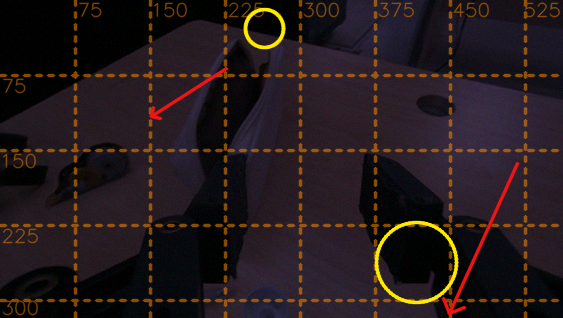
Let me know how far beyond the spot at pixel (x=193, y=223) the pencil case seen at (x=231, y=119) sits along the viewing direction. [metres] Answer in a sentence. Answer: The camera's distance to the pencil case seen at (x=231, y=119) is greater than its distance to the spot at pixel (x=193, y=223) by 0.235 meters.
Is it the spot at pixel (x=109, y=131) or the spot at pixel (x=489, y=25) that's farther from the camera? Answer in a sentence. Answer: Between the spot at pixel (x=109, y=131) and the spot at pixel (x=489, y=25), the object deeper in the scene is the spot at pixel (x=489, y=25).
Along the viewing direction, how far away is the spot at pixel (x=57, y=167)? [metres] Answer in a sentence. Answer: From the lens, the spot at pixel (x=57, y=167) is about 0.367 meters away.
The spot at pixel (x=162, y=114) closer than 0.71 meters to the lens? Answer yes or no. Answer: yes
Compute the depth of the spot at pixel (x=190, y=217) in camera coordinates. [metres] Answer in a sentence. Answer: The range from the camera to the spot at pixel (x=190, y=217) is 0.071 meters.
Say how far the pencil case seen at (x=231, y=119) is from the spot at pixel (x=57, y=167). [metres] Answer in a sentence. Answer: distance from the pencil case seen at (x=231, y=119) to the spot at pixel (x=57, y=167) is roughly 0.248 meters
